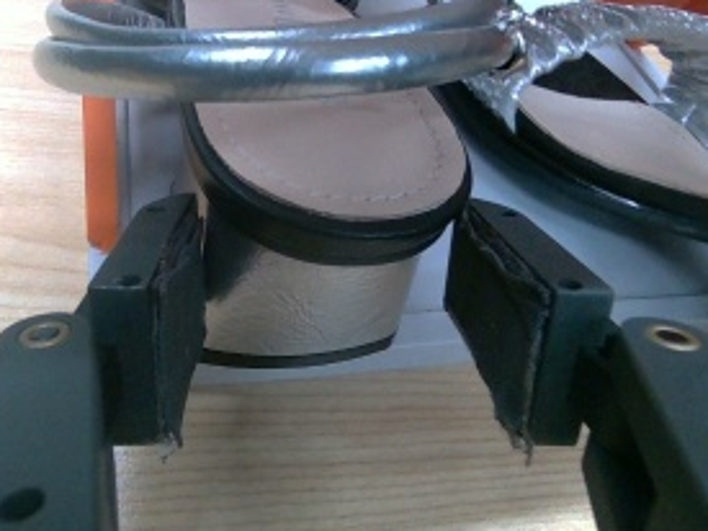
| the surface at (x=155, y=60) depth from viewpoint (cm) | 7.5 |
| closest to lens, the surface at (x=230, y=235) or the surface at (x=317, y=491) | surface at (x=230, y=235) |
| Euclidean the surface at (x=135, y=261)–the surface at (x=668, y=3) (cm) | 26.9 |
